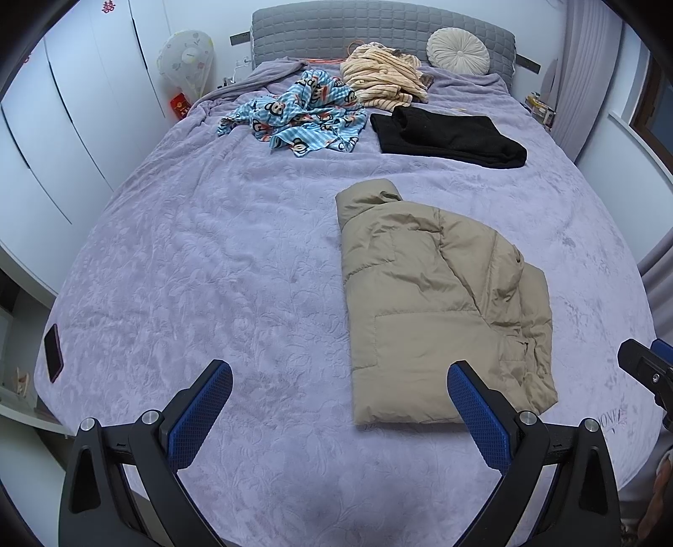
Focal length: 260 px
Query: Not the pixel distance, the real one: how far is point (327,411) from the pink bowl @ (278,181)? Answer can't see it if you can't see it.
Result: can't see it
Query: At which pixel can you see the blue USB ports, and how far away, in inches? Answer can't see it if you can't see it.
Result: can't see it
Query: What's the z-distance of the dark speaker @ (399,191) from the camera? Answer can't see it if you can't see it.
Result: can't see it
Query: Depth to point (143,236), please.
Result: 19.2 inches.
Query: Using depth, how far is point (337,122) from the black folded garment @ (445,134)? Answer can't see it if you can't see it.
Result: 12.6 inches.
